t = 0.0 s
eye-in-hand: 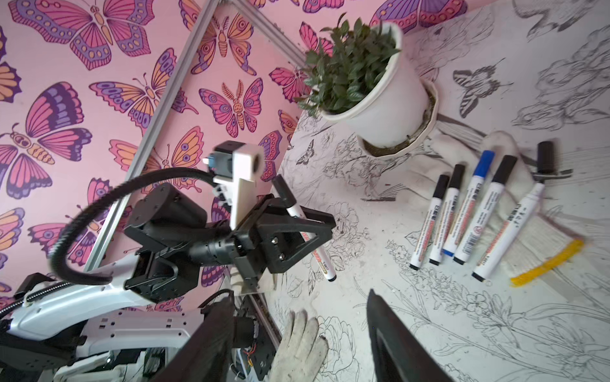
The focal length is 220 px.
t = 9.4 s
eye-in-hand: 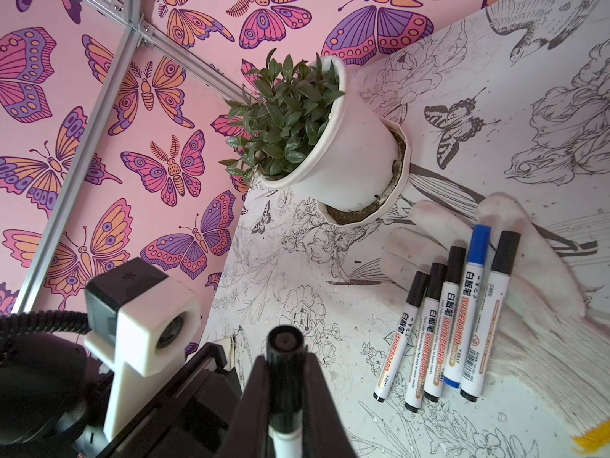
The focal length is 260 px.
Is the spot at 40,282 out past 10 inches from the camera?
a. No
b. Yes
b
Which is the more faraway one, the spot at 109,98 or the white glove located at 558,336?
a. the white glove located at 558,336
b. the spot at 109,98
b
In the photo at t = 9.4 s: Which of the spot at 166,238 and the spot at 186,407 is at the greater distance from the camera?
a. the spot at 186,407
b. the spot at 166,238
b
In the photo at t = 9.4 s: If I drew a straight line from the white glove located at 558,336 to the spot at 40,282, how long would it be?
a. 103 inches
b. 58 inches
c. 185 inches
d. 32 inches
d
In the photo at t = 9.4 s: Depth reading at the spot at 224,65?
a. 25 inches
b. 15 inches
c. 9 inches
a
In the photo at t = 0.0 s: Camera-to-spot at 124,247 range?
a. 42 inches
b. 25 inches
b
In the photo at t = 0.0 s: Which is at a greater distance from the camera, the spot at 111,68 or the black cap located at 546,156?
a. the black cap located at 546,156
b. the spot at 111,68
b
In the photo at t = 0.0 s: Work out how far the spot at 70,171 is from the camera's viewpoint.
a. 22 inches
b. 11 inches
a
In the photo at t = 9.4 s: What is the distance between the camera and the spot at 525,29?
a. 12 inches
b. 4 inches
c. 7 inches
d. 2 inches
a
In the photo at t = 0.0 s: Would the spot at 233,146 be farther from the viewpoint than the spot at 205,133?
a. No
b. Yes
a
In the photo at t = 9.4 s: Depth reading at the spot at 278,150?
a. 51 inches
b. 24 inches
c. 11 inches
c
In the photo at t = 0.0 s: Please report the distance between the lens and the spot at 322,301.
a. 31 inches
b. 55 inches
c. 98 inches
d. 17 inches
d
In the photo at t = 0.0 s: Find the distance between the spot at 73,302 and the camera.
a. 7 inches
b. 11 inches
b
